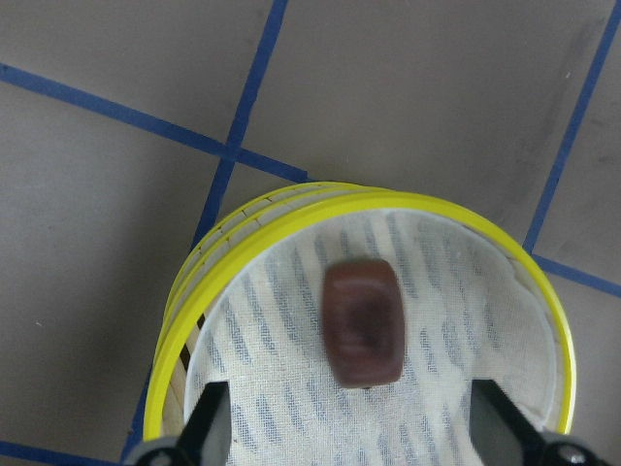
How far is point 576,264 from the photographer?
37.4cm

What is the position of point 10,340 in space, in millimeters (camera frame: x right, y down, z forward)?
(-199, 70, 291)

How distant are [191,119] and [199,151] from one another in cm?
2.1

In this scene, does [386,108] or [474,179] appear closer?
[386,108]

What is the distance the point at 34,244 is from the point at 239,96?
0.162 m

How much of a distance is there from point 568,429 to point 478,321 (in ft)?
0.234

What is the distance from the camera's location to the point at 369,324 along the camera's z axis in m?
0.229

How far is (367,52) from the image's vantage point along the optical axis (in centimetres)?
31.2

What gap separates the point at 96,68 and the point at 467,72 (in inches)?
9.98

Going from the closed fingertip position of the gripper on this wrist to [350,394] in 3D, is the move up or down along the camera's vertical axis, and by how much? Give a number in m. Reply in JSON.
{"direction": "down", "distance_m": 0.034}

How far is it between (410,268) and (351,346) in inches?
2.19

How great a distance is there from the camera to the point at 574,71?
0.347 meters

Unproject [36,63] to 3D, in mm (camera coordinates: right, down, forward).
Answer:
(-169, -103, 272)

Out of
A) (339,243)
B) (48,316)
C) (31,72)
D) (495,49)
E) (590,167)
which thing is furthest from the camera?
(590,167)

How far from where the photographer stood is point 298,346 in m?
0.245

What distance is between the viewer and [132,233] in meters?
0.298

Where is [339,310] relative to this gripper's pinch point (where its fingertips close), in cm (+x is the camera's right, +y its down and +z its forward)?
(0.1, -1.9, 6.7)

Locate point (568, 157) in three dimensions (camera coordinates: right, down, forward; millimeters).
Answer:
(202, -59, 357)

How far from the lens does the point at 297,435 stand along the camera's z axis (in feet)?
0.828

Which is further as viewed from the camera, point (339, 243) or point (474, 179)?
point (474, 179)

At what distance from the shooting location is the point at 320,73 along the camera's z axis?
308mm

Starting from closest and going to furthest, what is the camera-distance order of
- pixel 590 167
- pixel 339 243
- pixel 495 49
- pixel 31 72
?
pixel 339 243 → pixel 31 72 → pixel 495 49 → pixel 590 167

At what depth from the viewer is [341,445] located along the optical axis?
25.9 centimetres

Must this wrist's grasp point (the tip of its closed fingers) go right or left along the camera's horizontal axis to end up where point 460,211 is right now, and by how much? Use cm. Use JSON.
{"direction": "right", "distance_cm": 5.7}

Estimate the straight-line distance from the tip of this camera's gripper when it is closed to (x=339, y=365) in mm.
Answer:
75

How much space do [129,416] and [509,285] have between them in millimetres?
266

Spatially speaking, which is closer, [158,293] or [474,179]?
[158,293]
